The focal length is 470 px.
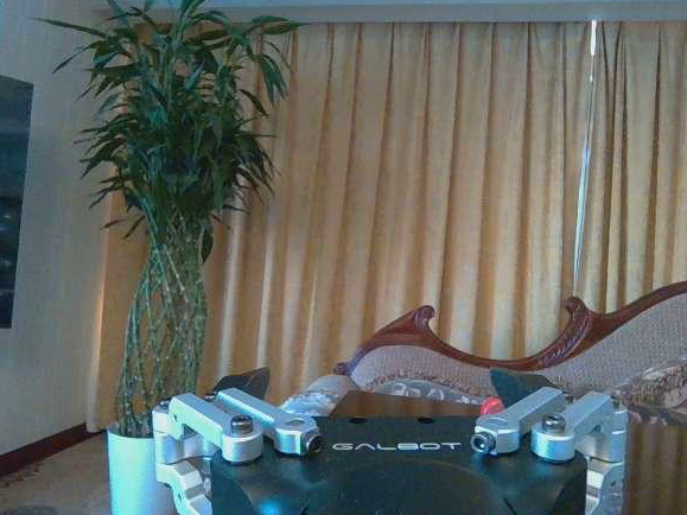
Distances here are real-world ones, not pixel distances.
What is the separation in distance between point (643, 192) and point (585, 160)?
327mm

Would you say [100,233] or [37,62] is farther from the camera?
[100,233]

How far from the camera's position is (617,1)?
2.11 m

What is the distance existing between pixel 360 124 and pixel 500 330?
4.215 ft

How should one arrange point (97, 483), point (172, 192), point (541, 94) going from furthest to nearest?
point (541, 94) > point (97, 483) > point (172, 192)

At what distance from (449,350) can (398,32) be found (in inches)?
66.85

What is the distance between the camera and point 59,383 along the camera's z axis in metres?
2.38

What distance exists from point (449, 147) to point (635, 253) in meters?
1.05

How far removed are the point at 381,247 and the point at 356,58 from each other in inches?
40.10

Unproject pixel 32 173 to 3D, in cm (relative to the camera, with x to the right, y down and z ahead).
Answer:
(-140.8, -37.9, 215.5)

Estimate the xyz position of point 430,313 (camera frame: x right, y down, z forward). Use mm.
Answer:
(345, 224, 1840)

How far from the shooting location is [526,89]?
2.34 m

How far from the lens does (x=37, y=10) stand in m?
2.14

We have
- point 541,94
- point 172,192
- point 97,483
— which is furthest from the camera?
point 541,94

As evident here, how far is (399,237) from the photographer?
2.39m

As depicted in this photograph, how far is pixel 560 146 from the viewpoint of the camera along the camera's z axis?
7.445ft

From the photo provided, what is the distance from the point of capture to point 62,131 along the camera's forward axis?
7.565ft

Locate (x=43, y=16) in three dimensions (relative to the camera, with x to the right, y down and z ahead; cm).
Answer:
(-130.4, -105.0, 208.3)

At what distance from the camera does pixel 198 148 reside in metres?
1.82

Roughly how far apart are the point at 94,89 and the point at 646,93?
279.2 centimetres

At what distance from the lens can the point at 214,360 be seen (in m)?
2.49

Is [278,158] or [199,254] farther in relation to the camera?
[278,158]
